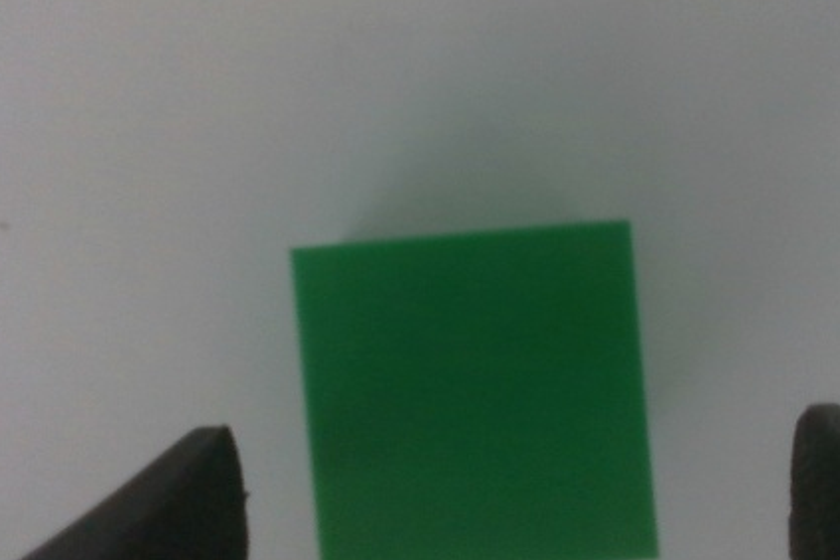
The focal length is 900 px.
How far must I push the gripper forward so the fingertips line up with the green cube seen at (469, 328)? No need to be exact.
About 0.04 meters
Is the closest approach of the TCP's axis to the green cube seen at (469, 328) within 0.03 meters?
Yes
